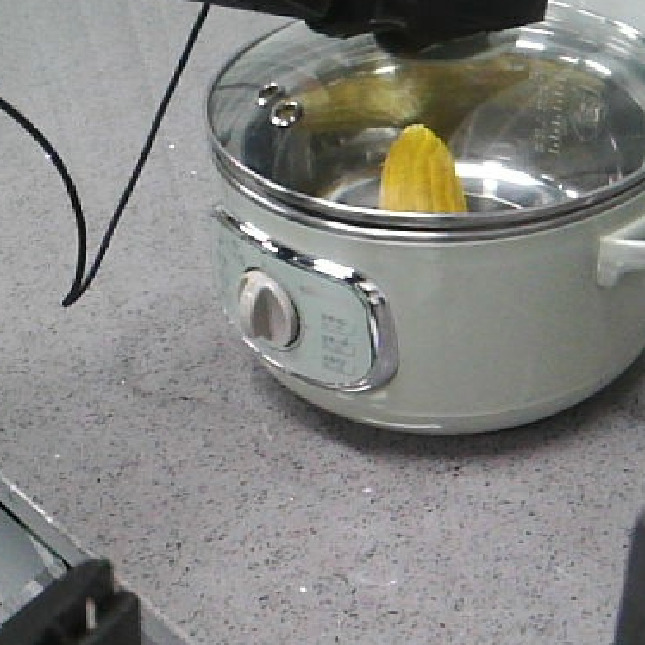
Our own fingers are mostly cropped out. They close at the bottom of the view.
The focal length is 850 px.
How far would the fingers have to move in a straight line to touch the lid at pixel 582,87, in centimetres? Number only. 42.5
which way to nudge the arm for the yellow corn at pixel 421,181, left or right right
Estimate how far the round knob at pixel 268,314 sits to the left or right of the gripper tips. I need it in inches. left by 1.9
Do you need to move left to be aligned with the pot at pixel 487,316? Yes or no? No
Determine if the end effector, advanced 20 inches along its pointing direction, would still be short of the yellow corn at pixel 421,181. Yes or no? No
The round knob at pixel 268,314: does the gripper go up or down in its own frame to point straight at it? down
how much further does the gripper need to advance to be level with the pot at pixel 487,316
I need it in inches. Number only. 10.1
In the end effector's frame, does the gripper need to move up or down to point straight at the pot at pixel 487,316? down
